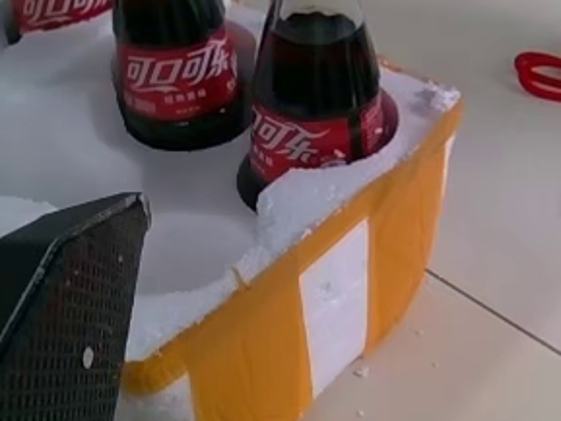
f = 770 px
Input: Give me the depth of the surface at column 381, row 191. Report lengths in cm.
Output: 27.2 cm
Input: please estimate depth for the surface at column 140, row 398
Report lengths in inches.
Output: 8.9 in
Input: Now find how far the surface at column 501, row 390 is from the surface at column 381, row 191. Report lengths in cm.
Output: 10.4 cm
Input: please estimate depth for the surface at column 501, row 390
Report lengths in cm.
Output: 31.0 cm
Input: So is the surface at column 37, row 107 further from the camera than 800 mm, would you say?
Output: no
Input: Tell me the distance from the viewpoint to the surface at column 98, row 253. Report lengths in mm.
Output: 84 mm
